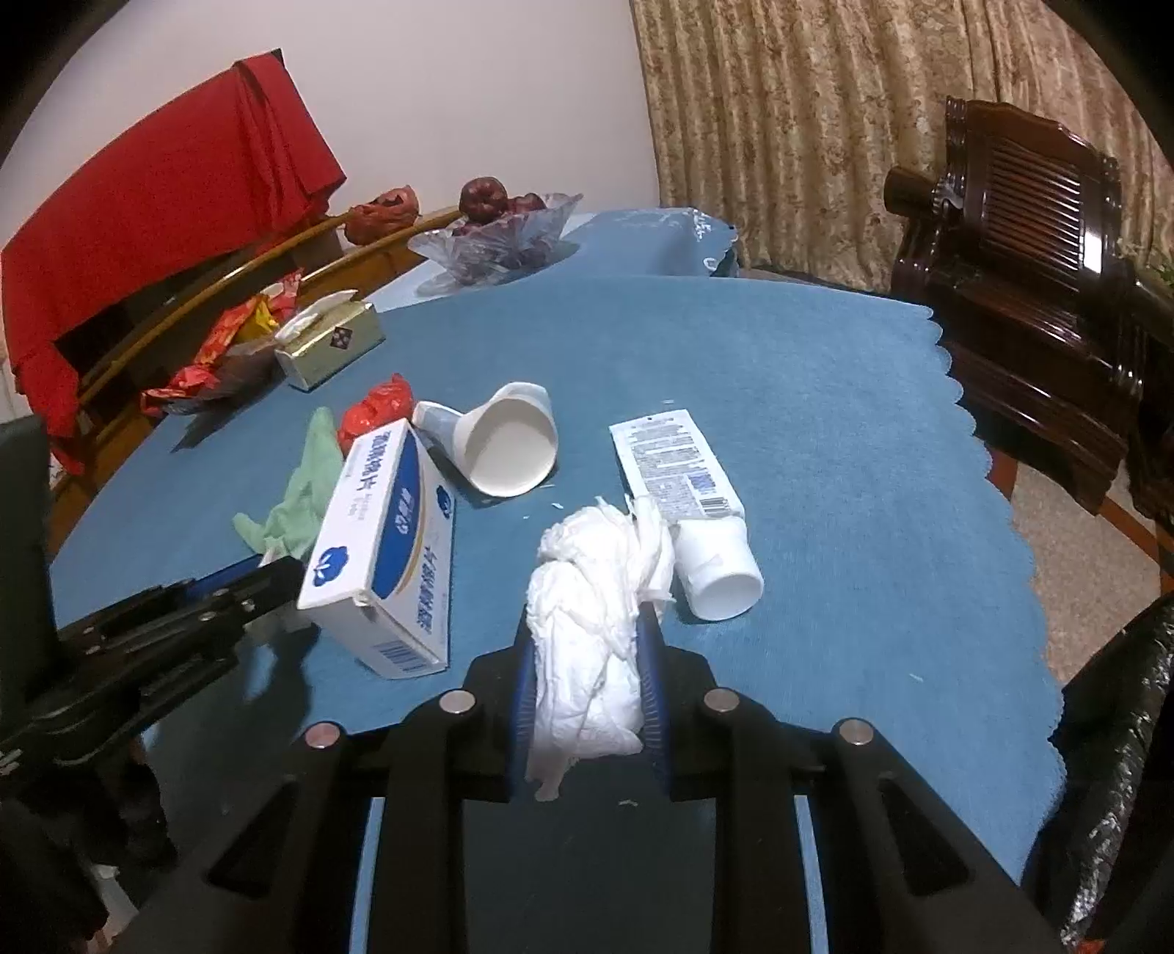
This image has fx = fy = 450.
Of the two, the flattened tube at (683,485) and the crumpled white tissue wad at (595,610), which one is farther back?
The flattened tube lies farther out.
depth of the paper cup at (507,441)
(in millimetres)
Its depth is about 210 mm.
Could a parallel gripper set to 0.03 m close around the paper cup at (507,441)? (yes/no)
No.
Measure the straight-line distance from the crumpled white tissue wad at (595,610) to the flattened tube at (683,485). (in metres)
Somewhere around 0.103 m.
